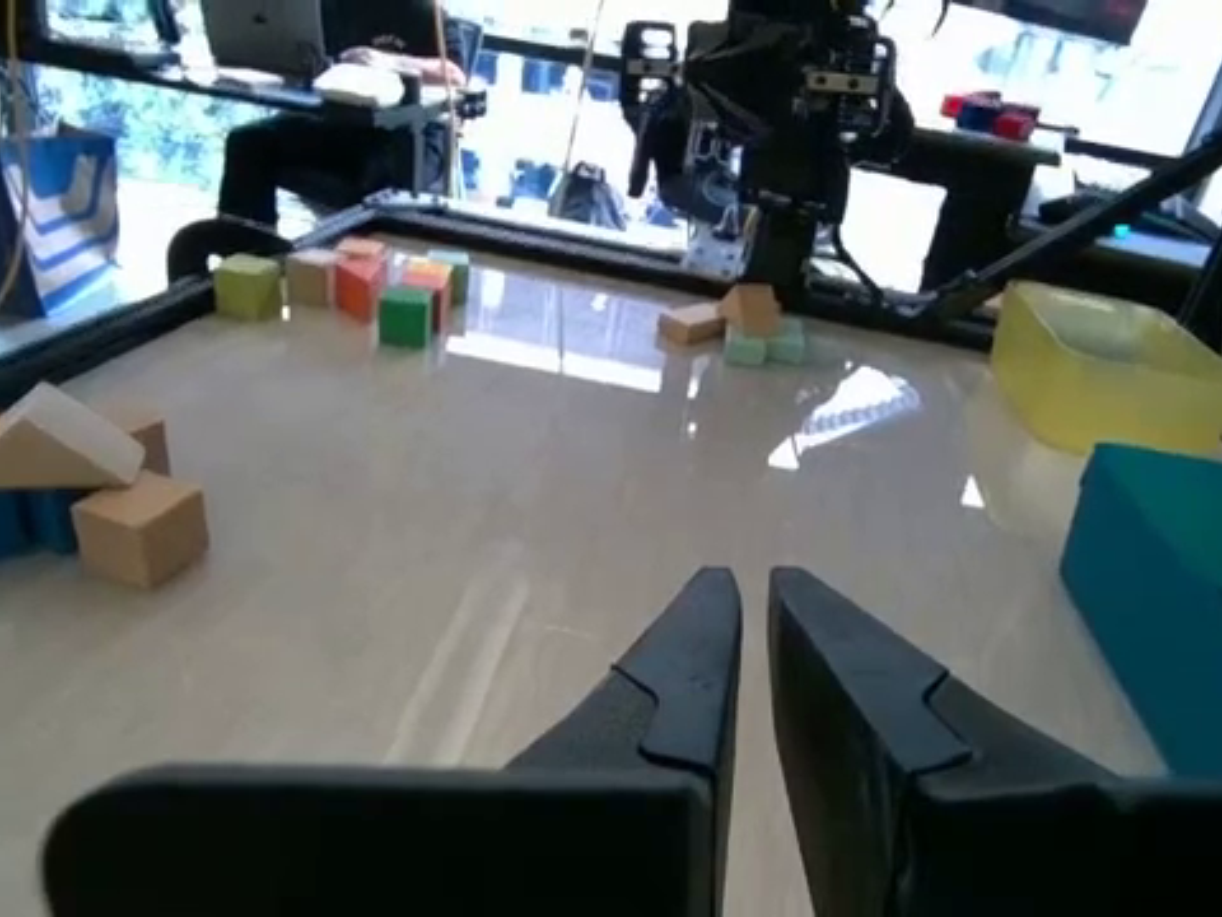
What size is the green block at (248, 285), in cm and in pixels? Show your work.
Physical span: about 4.2 cm
Edges: (248, 255), (248, 319)
Span in the image = 319 - 255 = 64 px
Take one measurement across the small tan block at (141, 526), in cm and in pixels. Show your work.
Physical span: about 3.7 cm
Edges: (125, 489), (164, 581)
Span in the image = sqrt((164 - 125)^2 + (581 - 489)^2) = 100 px
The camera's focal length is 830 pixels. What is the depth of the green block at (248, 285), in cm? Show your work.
Distance from the camera = focal length * physical span / span in the image = 830 * 4.2 / 64 = 54.5 cm
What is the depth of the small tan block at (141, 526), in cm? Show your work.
Distance from the camera = focal length * physical span / span in the image = 830 * 3.7 / 100 = 30.7 cm
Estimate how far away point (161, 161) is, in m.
3.09
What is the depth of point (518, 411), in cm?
48.5
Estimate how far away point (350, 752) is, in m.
0.26
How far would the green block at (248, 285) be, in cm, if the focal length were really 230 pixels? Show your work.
Distance from the camera = focal length * physical span / span in the image = 230 * 4.2 / 64 = 15.1 cm
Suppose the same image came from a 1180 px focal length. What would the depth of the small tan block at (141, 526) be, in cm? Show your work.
Distance from the camera = focal length * physical span / span in the image = 1180 * 3.7 / 100 = 43.7 cm
